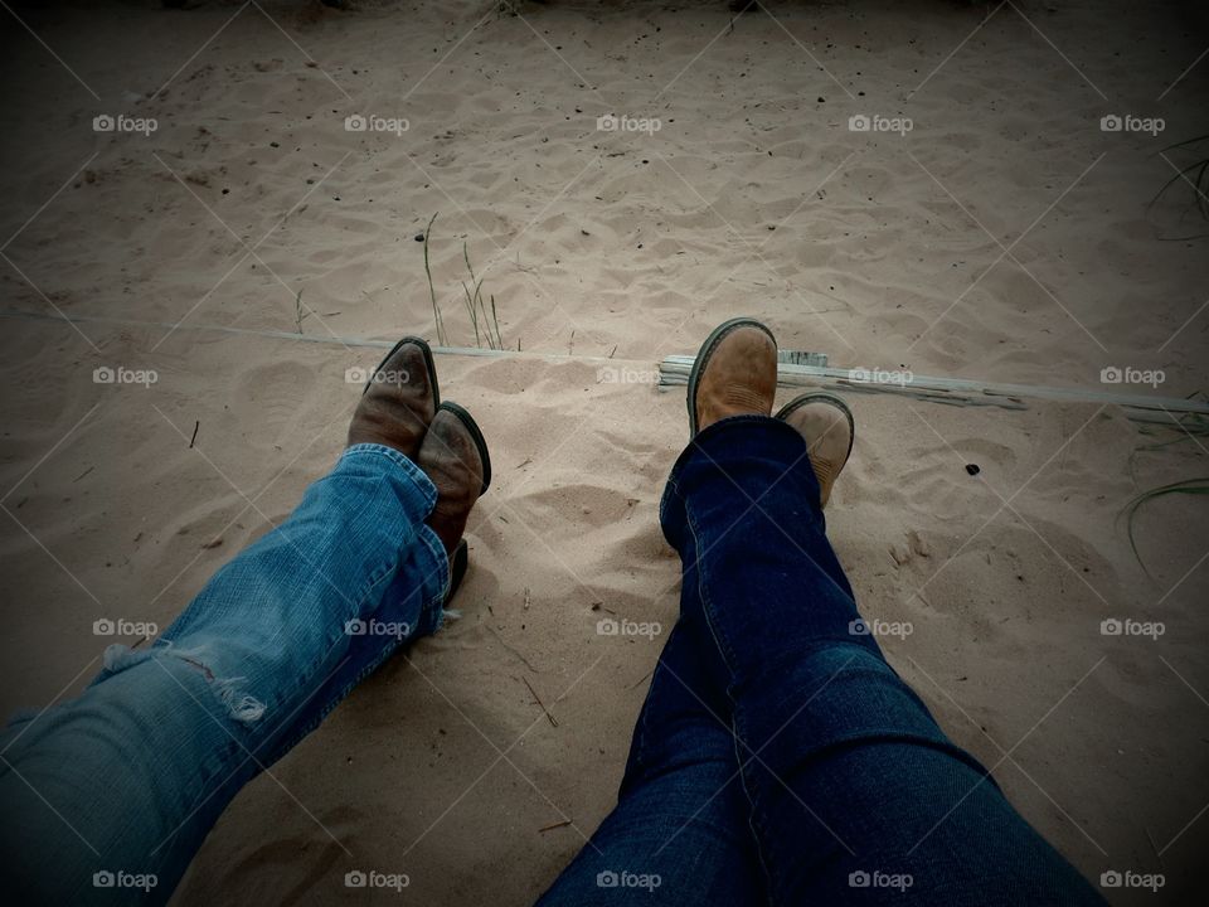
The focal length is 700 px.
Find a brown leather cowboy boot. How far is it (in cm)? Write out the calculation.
Location: (454, 470)
Edges: (451, 556), (455, 403)
Size in the image = √((455 - 451)² + (556 - 403)²) = 153 px
True size ≈ 18.0 cm
Depth = focal length · true size / size in the image = 700 · 18.0 / 153 = 82.4 cm
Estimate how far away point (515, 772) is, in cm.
68.6
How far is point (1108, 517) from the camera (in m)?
0.852
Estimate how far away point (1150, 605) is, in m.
0.779
